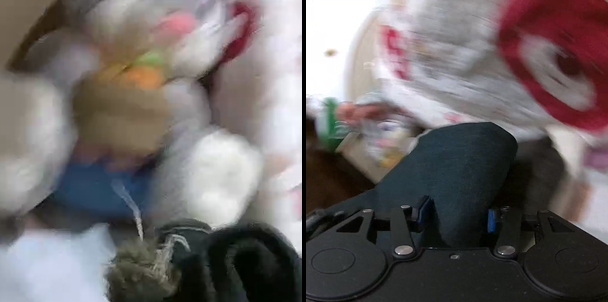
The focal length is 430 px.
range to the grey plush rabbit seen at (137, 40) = 419 millimetres
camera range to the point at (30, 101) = 340 millimetres
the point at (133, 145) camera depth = 397 millimetres
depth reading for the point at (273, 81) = 526 millimetres
